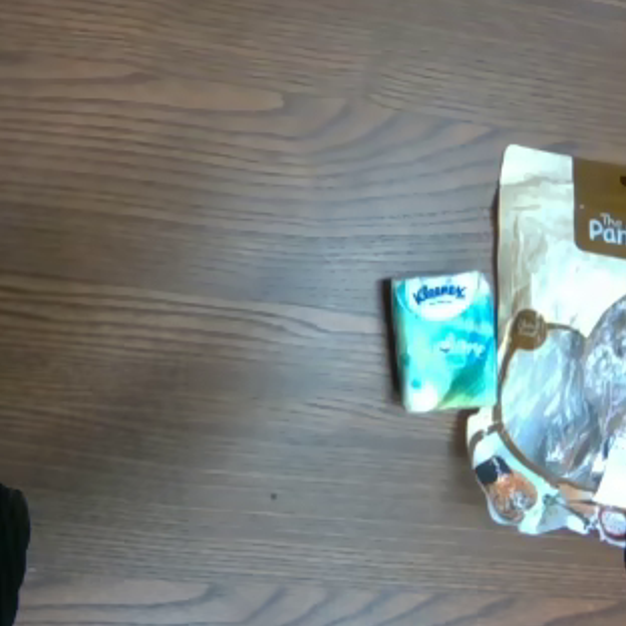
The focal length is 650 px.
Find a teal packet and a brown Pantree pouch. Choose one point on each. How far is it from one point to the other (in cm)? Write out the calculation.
Teal packet: pixel (444, 303), depth ≈ 35.9 cm
Brown Pantree pouch: pixel (612, 233), depth ≈ 38.1 cm
Offset across the image ≈ 11.1 cm
Depth offset = 38.1 − 35.9 = 2.2 cm
Distance = √(offset across the image² + depth offset²) = √(11.1² + 2.2²) = 11.3 cm
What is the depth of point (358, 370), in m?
0.384
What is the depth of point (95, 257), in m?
0.364
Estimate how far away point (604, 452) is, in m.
0.368
